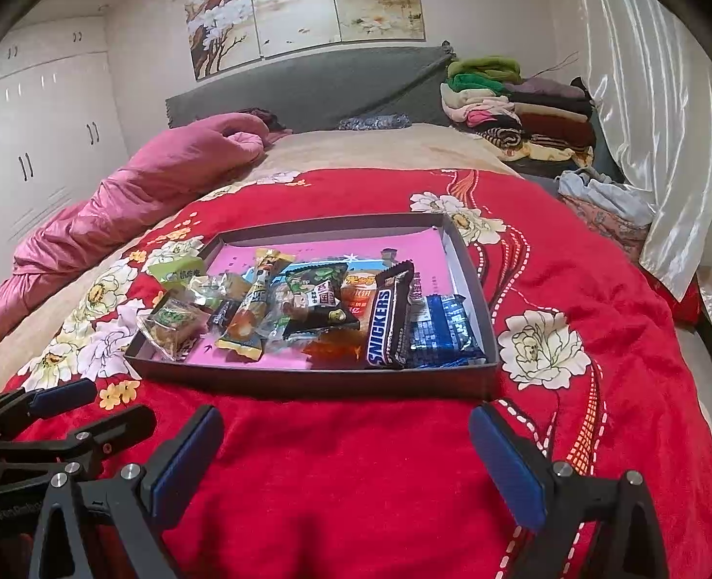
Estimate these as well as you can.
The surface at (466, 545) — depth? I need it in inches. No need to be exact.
Roughly 4in.
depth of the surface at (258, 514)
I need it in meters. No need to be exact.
Roughly 0.13m.
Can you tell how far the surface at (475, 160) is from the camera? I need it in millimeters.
Roughly 754mm.
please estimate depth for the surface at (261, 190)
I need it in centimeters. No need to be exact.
Roughly 59cm.
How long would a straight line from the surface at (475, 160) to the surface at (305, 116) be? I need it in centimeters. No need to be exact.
Roughly 148cm.
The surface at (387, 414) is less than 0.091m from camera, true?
No.
